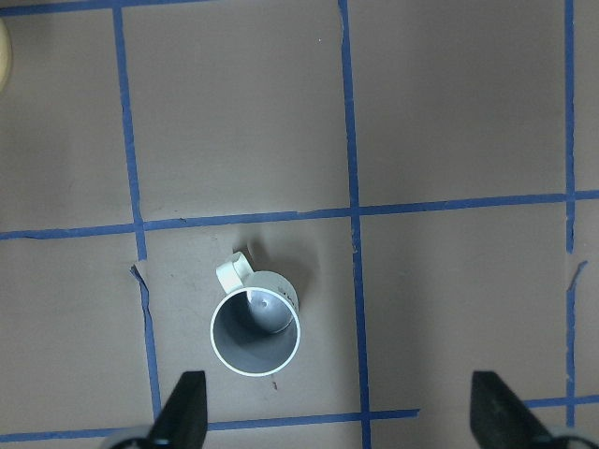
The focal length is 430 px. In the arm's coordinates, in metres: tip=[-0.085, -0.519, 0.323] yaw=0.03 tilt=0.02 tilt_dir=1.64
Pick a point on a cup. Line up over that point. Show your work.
Cup: at (255, 325)
Spot straight below the gripper: (313, 253)
Error right in the image ≈ -0.066 m
Error up in the image ≈ -0.080 m
Image right, in the arm's axes = (cos(yaw), sin(yaw)) = (cos(0.03), sin(0.03)) = (1.000, 0.030)
Image up, in the arm's axes = (-sin(yaw), cos(yaw)) = (-0.030, 1.000)
Move = error right × image right + error up × image up = -0.066 × (1.000, 0.030) + (-0.080) × (-0.030, 1.000) = (-0.064, -0.082) m
Target = tip + move = (-0.085, -0.519) + (-0.064, -0.082) = (-0.149, -0.601) m
Length of the move = √((-0.064)² + (-0.082)²) = 0.104 m
Lined up before moving (within 0.02 m)? 0.104 ≥ 0.02, so no
